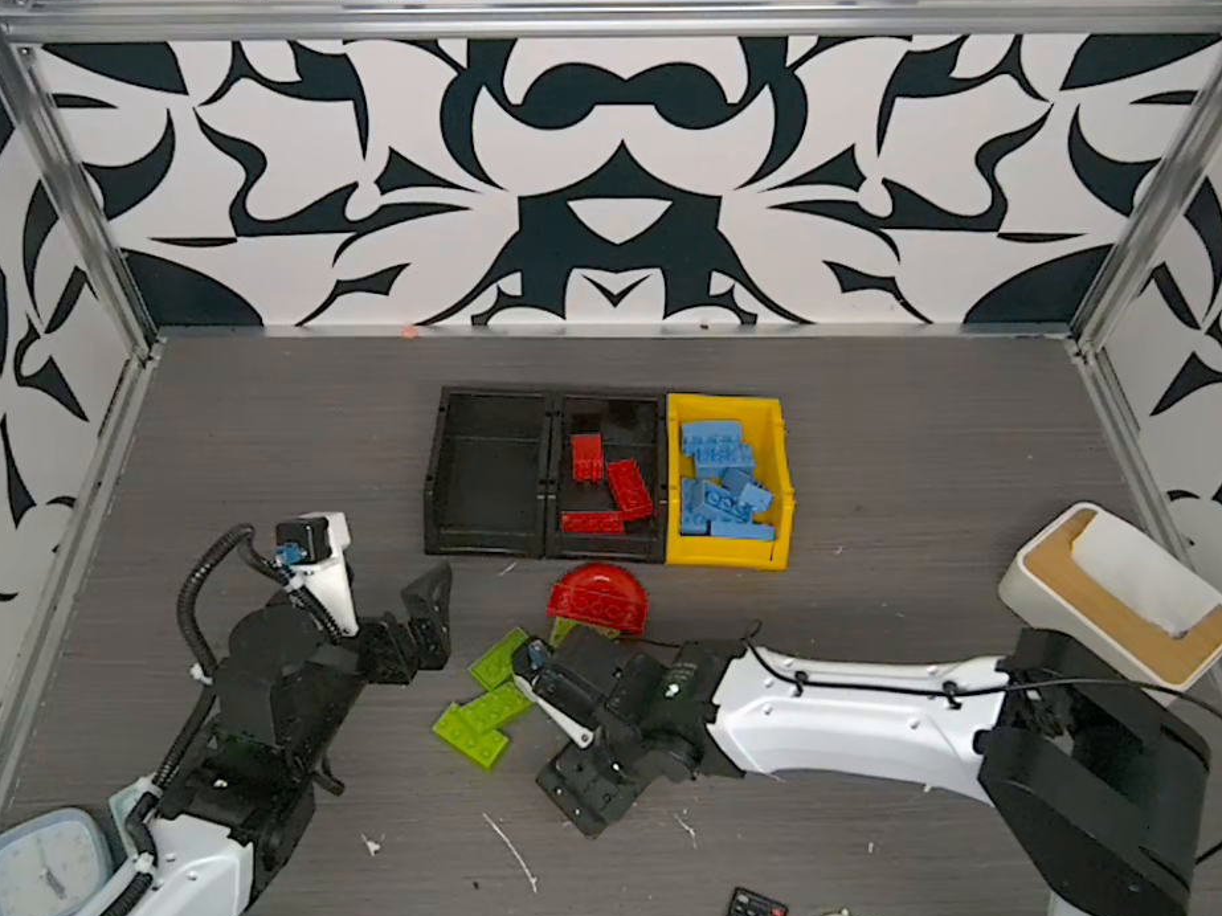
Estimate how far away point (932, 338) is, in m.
1.279
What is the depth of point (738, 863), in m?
0.847
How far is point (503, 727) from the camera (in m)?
0.902
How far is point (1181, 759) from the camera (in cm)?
50.3
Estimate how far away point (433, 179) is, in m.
1.130
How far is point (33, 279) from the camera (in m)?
1.062
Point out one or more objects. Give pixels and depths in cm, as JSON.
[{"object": "green L-shaped lego", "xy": [478, 727], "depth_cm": 89.2}, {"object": "blue square clock", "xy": [32, 869], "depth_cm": 80.9}]
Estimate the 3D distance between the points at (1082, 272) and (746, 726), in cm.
90.1
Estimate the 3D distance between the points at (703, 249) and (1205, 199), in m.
0.539
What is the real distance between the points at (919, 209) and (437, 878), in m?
0.882
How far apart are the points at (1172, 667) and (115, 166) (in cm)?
115.9
